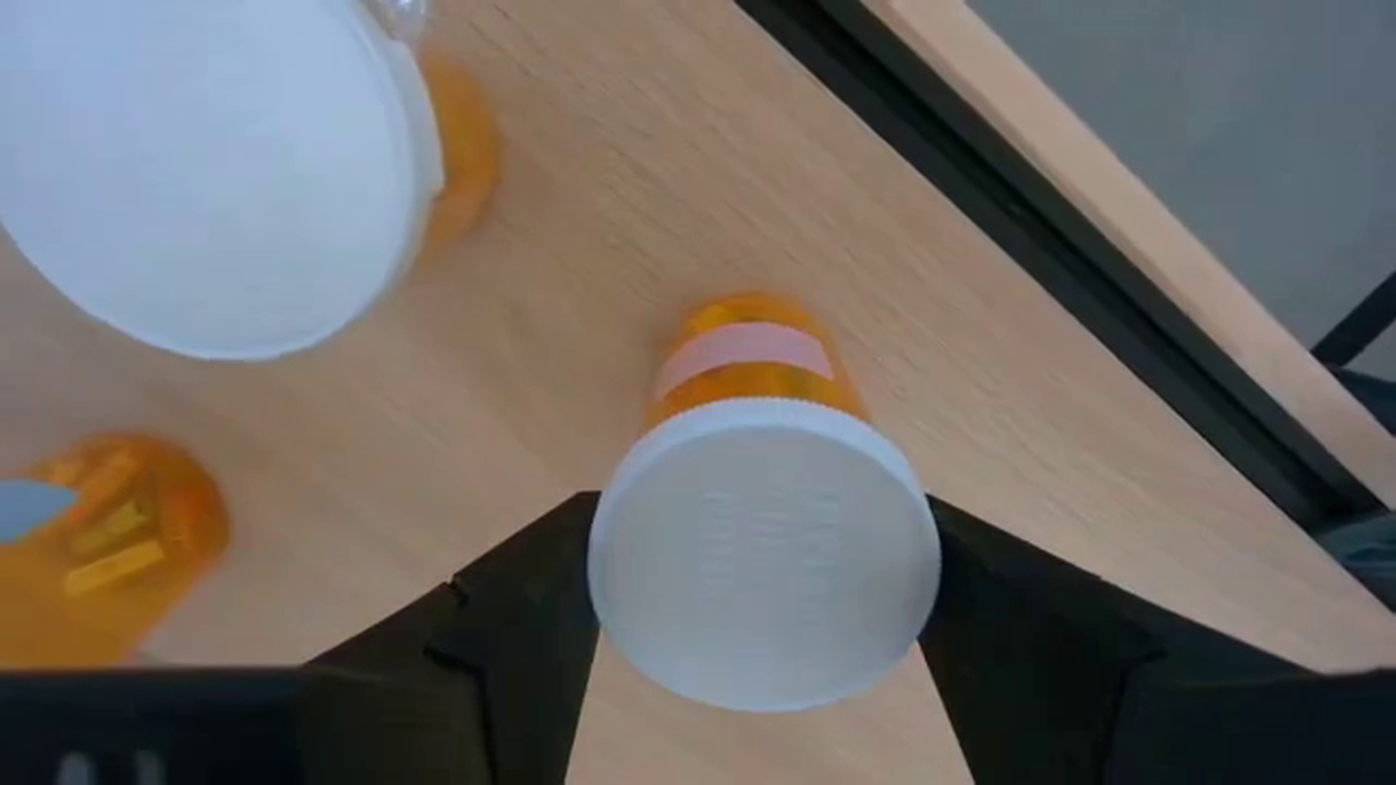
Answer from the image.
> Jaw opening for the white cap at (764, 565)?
about 4.4 cm
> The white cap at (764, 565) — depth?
about 8.6 cm
